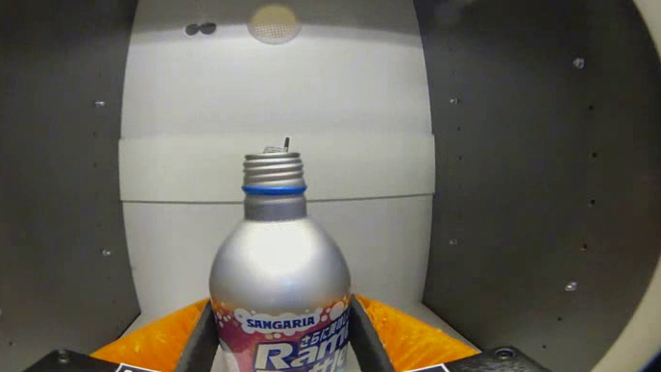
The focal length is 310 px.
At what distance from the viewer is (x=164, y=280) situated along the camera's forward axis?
278mm

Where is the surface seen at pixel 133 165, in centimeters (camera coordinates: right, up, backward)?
(-19.8, 2.0, -26.3)

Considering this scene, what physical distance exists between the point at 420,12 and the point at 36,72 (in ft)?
1.313

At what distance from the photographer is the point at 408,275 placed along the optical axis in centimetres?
33.6

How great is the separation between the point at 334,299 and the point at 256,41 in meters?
0.295

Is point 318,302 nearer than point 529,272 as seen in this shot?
Yes

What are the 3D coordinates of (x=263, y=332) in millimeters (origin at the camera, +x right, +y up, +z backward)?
(-22, -61, -99)

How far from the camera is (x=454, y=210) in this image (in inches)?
11.69

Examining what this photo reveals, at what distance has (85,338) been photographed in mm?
164

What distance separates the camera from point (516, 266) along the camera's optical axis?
0.206 m

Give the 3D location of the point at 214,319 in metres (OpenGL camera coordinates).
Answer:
(-0.050, -0.070, -0.120)

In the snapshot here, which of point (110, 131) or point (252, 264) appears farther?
point (110, 131)

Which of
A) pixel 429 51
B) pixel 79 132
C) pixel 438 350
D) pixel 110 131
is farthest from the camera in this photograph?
pixel 429 51

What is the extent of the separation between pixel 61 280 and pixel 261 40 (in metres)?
0.320

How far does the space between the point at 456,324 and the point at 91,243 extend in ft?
1.192

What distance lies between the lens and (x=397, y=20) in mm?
319

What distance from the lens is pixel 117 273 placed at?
0.800 feet

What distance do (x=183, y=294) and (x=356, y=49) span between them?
0.358 metres

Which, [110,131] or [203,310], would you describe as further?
[110,131]

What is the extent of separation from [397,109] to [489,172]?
0.130 m

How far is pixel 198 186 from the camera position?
0.279 m

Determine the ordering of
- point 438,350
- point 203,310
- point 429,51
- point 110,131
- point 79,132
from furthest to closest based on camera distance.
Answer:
point 429,51
point 110,131
point 79,132
point 203,310
point 438,350

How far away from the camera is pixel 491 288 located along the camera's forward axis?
0.764ft
